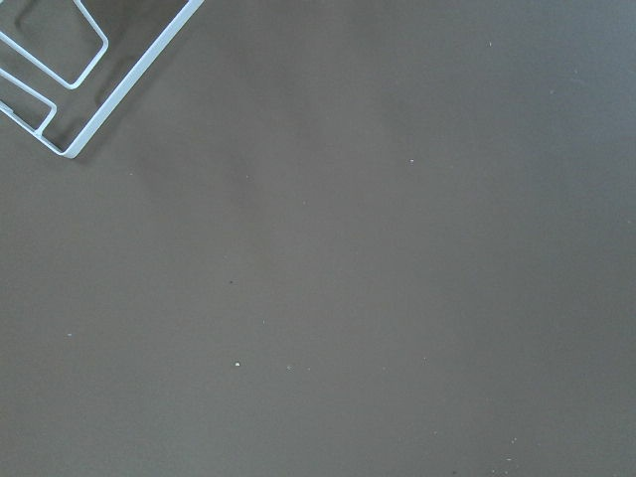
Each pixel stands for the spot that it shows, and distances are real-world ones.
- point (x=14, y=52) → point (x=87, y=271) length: 17.1 centimeters
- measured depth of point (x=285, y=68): 34.6 centimeters
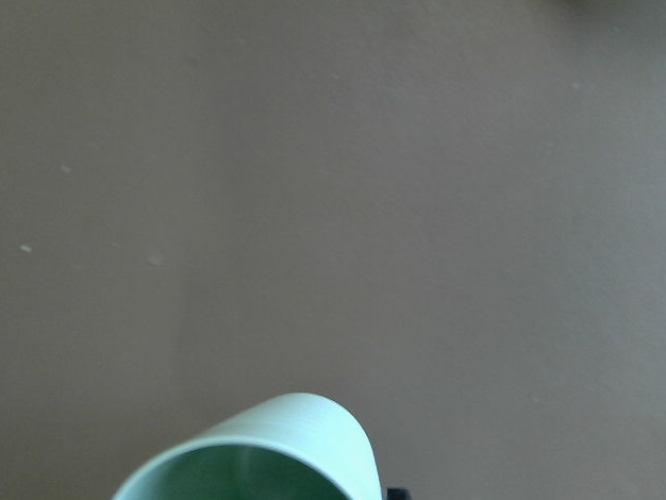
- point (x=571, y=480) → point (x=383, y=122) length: 17.8 centimeters
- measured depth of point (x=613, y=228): 21.9 centimeters
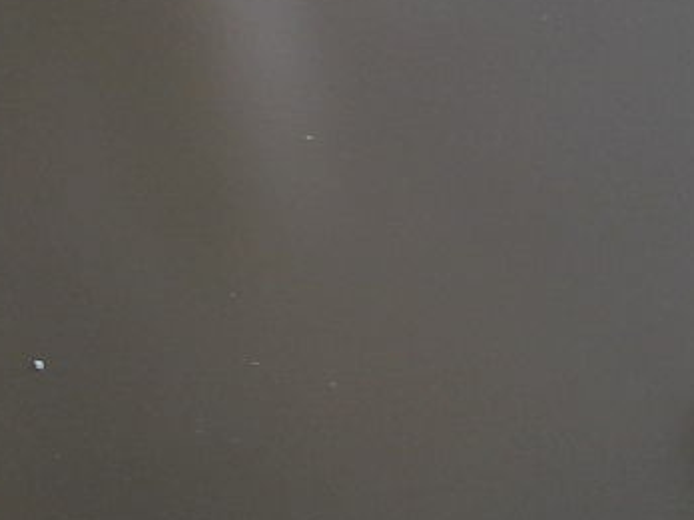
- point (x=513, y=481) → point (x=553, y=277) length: 8.5 centimeters
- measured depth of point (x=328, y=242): 37.8 centimeters
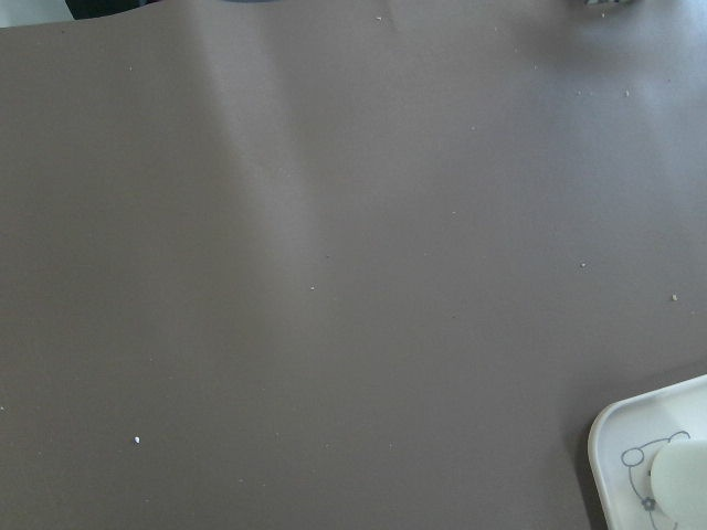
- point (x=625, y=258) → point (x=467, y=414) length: 17.5 centimeters
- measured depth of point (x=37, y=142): 32.2 centimeters
